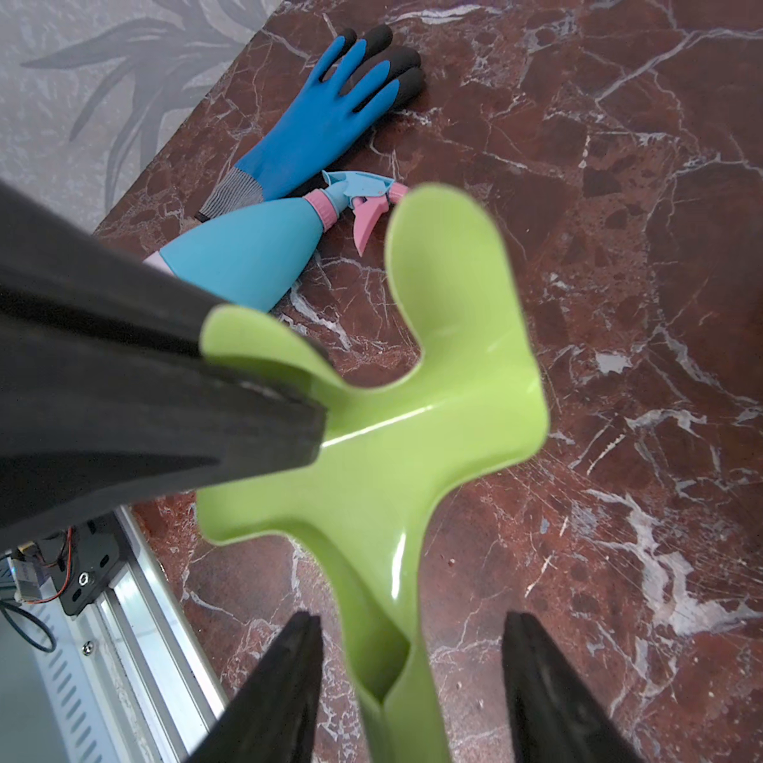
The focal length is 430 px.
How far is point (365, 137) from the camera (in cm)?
40.7
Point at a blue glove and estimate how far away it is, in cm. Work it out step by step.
Location: (374, 81)
Endpoints: (204, 203), (400, 46)
Size in the image = √((400 − 204)² + (203 − 46)²) = 251 px
Real size ≈ 23.1 cm
Distance from the camera = focal length × real size / size in the image = 430 × 23.1 / 251 = 39.6 cm
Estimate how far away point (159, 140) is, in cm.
56.8
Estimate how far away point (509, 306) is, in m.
0.064
